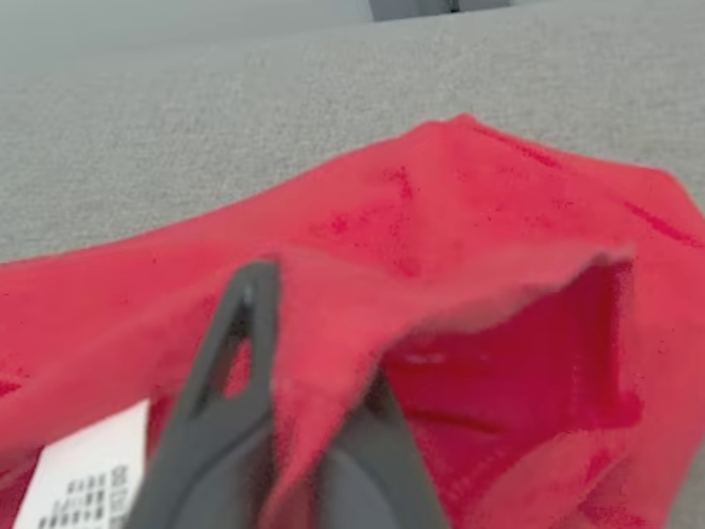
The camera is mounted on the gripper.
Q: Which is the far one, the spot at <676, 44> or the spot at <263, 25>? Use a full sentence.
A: Checking the spot at <676, 44> against the spot at <263, 25>, the farther from the camera turns out to be the spot at <263, 25>.
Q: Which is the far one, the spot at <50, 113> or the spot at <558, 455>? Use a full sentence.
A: Checking the spot at <50, 113> against the spot at <558, 455>, the farther from the camera turns out to be the spot at <50, 113>.
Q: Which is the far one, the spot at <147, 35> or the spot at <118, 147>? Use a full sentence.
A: Checking the spot at <147, 35> against the spot at <118, 147>, the farther from the camera turns out to be the spot at <147, 35>.
